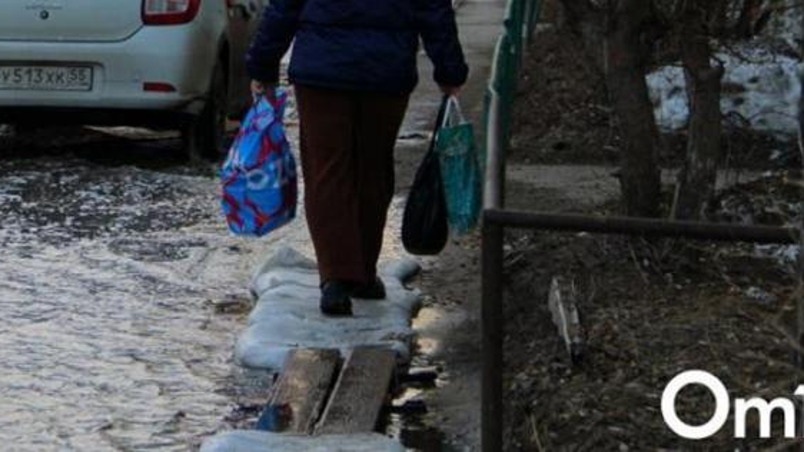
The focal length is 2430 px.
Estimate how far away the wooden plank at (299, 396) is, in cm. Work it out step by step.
Edge pixels: (319, 348), (282, 432)
Real span ≈ 26.9 cm
Apparent span = √((319 − 282)² + (432 − 348)²) = 92 px
Distance from the camera = focal length × real span / apparent span = 2430 × 26.9 / 92 = 710.5 cm
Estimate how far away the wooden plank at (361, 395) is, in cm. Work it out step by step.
Edge pixels: (382, 346), (344, 434)
Real span ≈ 27.8 cm
Apparent span = √((382 − 344)² + (434 − 346)²) = 96 px
Distance from the camera = focal length × real span / apparent span = 2430 × 27.8 / 96 = 703.7 cm
